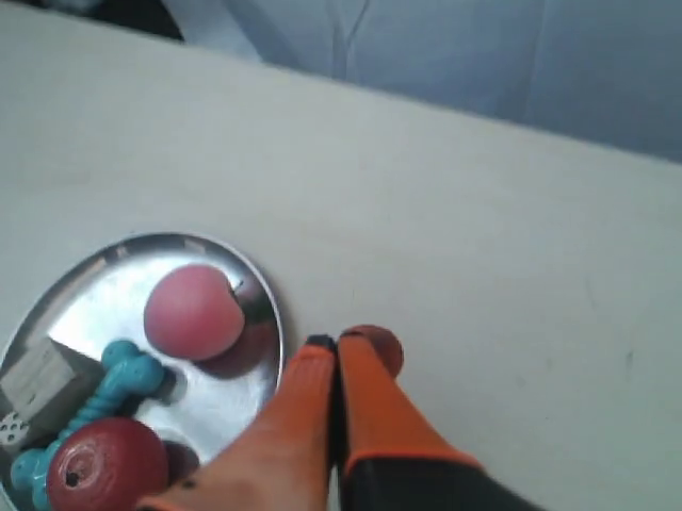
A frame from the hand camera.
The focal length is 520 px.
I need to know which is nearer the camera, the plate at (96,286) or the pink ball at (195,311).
the pink ball
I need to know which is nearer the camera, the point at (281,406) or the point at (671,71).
the point at (281,406)
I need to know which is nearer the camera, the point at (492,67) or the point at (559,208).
the point at (559,208)
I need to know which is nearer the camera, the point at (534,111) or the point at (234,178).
the point at (234,178)
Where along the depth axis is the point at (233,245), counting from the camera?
20 inches
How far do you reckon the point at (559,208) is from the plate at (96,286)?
17 inches
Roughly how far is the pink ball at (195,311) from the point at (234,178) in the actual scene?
7 inches
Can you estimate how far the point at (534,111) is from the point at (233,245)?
15 inches
